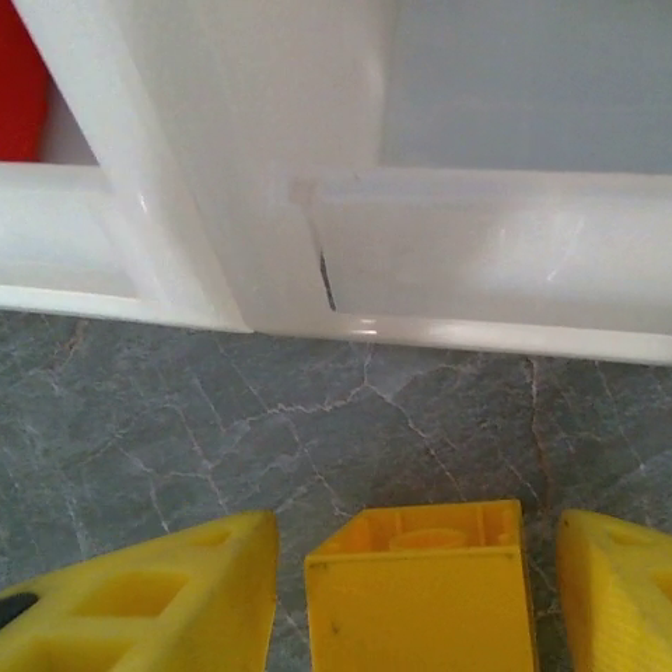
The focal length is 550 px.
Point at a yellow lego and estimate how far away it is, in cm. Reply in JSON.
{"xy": [417, 595], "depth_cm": 7.7}
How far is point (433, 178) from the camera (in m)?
0.066
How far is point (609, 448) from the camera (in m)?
0.103
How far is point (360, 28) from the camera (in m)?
0.096
